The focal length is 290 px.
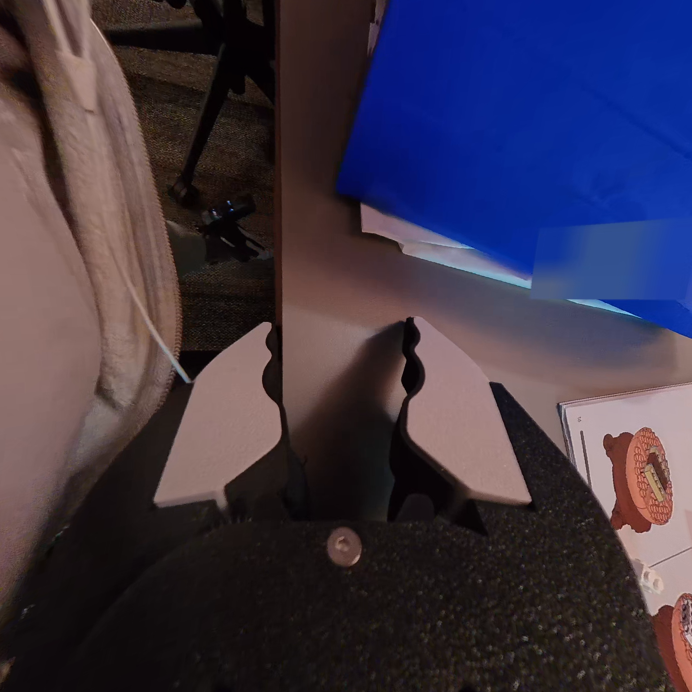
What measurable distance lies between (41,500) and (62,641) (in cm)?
5.0

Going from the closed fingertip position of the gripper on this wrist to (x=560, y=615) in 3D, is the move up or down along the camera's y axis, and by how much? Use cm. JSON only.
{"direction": "down", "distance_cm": 4.9}

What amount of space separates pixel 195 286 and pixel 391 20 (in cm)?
79.2

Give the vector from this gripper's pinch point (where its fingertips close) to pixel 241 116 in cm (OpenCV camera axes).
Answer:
(-31.2, -67.8, 72.6)

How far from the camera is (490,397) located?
0.278ft

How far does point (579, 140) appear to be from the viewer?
3.44 inches

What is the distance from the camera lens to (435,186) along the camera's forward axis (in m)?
0.12

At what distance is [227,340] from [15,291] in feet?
2.36

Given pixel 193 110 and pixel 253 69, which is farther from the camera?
pixel 193 110

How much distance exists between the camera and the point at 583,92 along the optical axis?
2.96 inches

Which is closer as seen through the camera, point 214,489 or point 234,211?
point 214,489

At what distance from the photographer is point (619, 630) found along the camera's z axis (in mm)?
44

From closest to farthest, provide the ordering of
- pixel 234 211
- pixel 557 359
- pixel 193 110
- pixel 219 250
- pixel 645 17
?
pixel 645 17
pixel 557 359
pixel 234 211
pixel 219 250
pixel 193 110

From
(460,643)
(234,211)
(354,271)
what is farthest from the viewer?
(234,211)

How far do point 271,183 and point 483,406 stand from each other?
0.96 metres

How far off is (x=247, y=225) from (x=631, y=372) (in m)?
0.86

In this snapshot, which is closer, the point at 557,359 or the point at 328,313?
the point at 328,313

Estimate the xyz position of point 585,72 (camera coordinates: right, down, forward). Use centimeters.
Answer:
(5.9, -6.7, 7.1)

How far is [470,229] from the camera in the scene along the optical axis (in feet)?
0.46

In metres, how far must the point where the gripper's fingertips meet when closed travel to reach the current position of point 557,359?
0.13

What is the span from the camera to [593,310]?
19.0 centimetres

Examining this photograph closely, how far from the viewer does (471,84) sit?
0.08 m

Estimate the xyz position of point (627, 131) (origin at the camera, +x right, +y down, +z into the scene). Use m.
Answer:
(0.079, -0.060, 0.082)

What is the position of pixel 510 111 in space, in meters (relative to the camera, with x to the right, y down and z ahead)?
(0.048, -0.068, 0.084)

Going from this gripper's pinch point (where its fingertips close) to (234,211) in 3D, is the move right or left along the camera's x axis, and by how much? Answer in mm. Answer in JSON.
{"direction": "left", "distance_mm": 229}

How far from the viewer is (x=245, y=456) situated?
6.8 cm

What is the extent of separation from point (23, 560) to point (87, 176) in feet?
0.36
